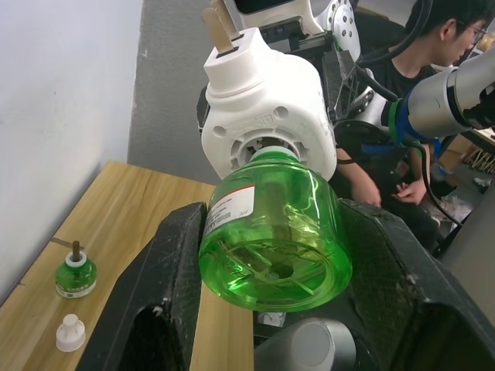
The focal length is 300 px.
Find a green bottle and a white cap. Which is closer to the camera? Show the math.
Green bottle: pixel (274, 255), depth ≈ 8.0 cm
White cap: pixel (71, 332), depth ≈ 31.3 cm
Comparison: 8.0 < 31.3
Closer: green bottle
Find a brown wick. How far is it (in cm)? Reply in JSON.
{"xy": [76, 255], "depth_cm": 34.7}
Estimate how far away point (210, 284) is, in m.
0.089
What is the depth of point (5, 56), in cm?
25.7
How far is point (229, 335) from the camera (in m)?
0.388
